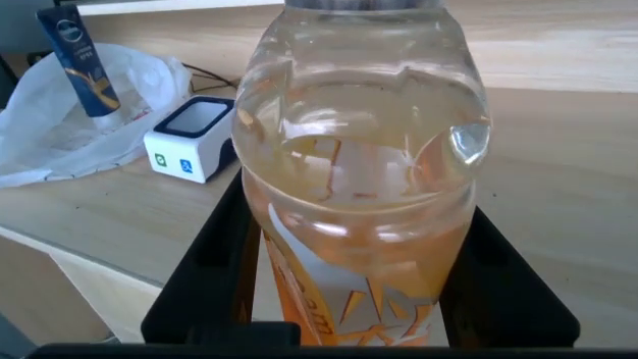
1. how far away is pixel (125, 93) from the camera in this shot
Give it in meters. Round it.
0.62 meters.
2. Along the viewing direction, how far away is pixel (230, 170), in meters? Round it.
0.43 meters.
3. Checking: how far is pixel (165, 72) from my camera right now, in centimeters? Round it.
61 centimeters.
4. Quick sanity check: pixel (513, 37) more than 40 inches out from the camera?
No.
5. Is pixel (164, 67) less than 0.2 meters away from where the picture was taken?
No.
